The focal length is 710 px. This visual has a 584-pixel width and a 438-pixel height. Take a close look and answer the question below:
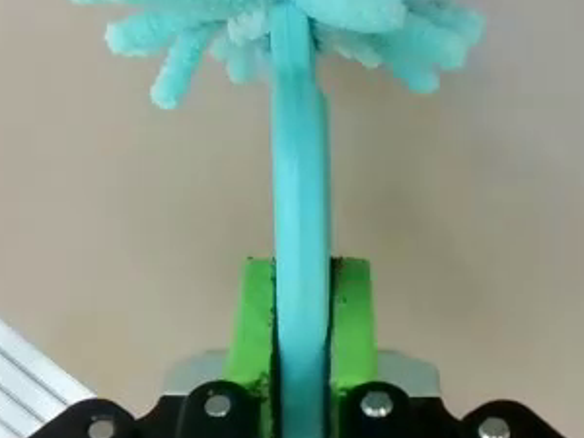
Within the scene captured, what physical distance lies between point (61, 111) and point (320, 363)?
0.706 ft

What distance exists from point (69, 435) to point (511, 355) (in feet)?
0.775

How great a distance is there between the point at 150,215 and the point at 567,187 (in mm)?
176

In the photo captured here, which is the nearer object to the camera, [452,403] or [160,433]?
[160,433]

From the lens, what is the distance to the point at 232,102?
0.283m

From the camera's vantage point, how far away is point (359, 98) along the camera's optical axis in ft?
0.901

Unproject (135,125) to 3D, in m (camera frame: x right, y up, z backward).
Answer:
(-0.067, 0.039, -0.292)

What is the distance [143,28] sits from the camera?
0.120 metres

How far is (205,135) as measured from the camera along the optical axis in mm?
289

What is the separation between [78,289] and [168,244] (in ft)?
0.171

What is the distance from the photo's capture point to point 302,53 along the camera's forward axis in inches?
4.31

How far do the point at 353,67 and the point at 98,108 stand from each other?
11.1cm

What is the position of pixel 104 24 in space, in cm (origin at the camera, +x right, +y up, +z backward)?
(-8.0, 8.2, -28.3)

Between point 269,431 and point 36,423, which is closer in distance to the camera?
point 269,431

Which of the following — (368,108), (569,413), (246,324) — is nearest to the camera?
(246,324)

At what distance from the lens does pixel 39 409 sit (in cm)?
51.8

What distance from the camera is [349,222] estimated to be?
0.948ft

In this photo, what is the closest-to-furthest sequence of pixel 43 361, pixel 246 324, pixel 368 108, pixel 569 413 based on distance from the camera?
pixel 246 324, pixel 368 108, pixel 569 413, pixel 43 361

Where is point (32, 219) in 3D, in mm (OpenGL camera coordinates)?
(-121, -2, -312)

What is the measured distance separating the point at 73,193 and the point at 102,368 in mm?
87

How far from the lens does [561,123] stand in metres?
0.264

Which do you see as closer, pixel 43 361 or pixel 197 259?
pixel 197 259

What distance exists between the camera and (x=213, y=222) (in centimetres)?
29.8
